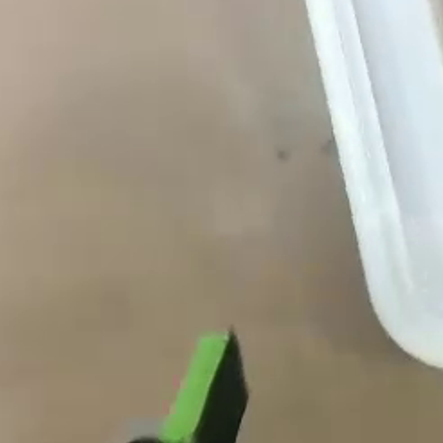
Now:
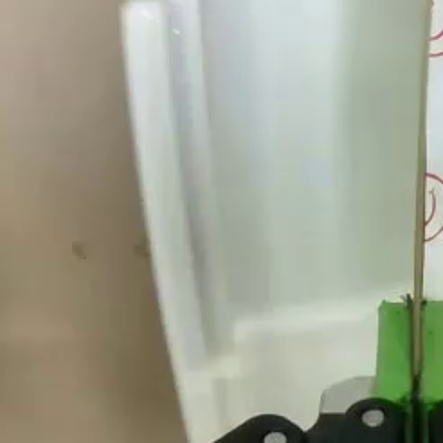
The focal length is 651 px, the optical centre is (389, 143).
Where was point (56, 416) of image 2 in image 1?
[270, 303]
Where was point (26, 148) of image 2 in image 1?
[244, 93]
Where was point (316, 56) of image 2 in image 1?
[425, 5]
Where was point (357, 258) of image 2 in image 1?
out of view
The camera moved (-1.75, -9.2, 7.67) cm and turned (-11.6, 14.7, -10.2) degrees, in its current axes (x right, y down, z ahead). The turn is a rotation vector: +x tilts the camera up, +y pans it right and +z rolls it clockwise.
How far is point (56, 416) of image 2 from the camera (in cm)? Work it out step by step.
Same point in image 1: (270, 303)
Lens distortion: too large to triangulate
Depth by eye: about 18.3 cm
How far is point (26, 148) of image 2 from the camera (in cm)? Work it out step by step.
Same point in image 1: (244, 93)
Lens distortion: too large to triangulate
Depth by eye: about 16.3 cm
